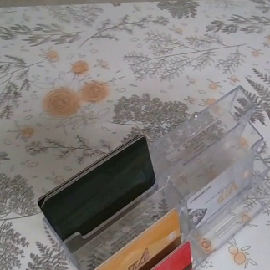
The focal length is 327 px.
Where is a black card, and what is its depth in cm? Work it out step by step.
Position in the image: (103, 187)
Opposite edges: (50, 224), (150, 159)
Size in pixels = sqrt((150 - 50)^2 + (224 - 159)^2) = 119 px
Physical size: about 8.7 cm
Distance = focal length * physical size / size in pixels = 327 * 8.7 / 119 = 23.9 cm
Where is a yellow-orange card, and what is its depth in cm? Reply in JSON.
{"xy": [136, 257], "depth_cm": 25.9}
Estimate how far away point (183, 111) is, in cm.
38.6
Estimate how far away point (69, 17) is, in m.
0.424
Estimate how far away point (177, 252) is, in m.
0.275
